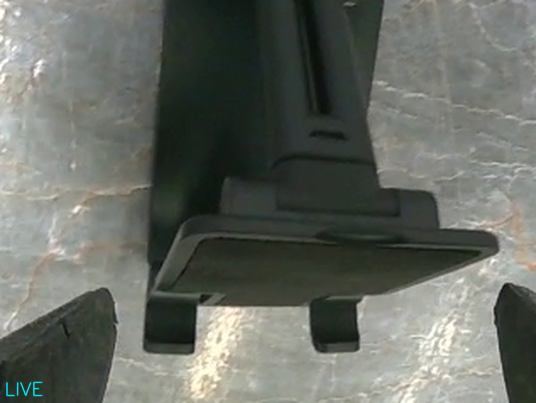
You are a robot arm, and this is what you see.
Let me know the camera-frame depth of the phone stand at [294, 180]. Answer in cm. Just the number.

14.4

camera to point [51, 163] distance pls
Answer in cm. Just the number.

21.7

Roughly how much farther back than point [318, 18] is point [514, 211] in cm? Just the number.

8.2

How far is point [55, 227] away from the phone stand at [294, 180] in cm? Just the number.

10.9

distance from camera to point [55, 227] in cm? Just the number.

22.2

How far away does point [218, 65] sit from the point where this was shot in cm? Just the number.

20.8

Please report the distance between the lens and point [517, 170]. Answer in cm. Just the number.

25.2

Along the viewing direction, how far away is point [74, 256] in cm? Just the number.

22.6

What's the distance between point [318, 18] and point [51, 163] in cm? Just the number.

9.9

